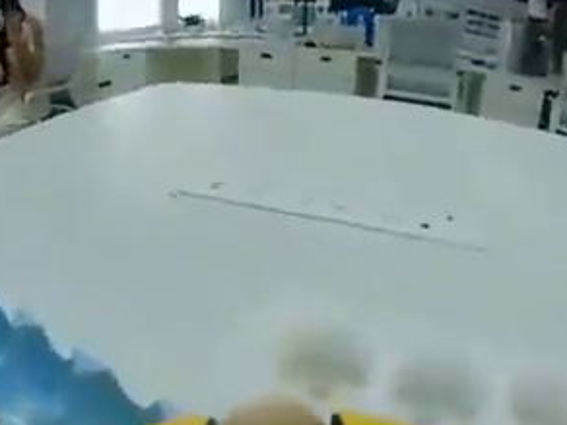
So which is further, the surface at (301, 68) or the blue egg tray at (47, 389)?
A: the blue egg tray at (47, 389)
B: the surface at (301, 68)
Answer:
B
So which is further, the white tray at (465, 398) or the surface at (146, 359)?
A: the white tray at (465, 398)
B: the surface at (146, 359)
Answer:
B
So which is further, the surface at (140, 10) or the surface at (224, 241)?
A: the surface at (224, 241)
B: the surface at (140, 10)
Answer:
B
